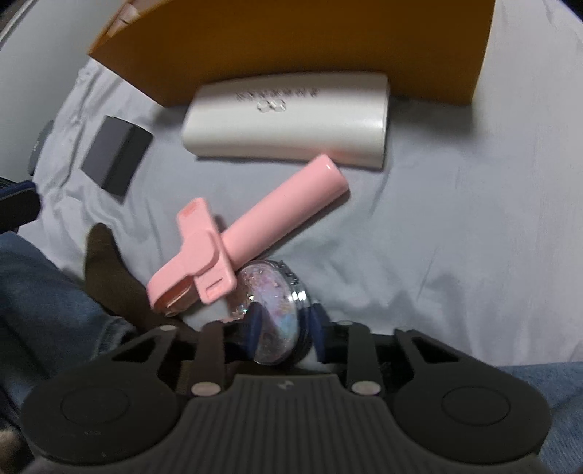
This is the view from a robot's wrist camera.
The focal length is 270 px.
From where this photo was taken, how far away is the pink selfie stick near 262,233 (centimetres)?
Roughly 16.4 cm
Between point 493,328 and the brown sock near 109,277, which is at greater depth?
The brown sock near 109,277
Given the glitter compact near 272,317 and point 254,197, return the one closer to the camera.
The glitter compact near 272,317
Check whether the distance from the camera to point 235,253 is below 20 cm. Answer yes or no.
Yes
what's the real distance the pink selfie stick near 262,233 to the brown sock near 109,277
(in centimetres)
Roughly 15.9 cm
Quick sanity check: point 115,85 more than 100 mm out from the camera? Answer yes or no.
Yes
